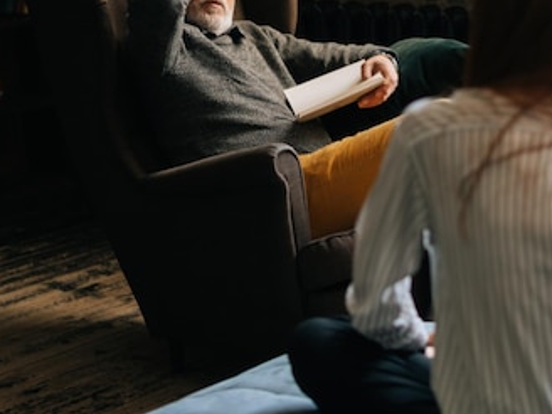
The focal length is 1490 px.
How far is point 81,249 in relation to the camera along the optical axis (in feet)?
15.9

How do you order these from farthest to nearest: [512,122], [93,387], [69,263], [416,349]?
[69,263] → [93,387] → [416,349] → [512,122]

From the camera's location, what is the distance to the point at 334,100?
3728mm

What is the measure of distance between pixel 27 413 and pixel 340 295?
766 mm

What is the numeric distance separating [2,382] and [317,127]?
101 cm

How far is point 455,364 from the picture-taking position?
182 centimetres

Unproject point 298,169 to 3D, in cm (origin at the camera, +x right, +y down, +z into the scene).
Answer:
(5, -9, 334)

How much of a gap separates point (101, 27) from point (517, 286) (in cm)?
203

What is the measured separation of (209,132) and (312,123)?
317mm

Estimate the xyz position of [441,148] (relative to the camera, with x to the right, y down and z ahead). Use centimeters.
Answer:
(20, -7, 175)

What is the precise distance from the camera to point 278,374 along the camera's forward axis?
8.00 ft

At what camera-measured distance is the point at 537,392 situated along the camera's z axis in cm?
177

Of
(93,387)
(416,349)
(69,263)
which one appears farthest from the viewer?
(69,263)

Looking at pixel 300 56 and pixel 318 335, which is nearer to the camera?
pixel 318 335

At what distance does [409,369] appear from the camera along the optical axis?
2.07 meters

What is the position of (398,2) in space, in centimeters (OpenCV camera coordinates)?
(41, -68, 493)

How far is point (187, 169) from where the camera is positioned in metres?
3.46

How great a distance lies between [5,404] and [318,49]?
124 centimetres

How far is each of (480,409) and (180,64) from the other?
2009 mm

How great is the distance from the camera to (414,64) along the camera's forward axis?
392 centimetres

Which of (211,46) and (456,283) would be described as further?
(211,46)

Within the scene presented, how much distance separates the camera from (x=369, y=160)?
3.37 m
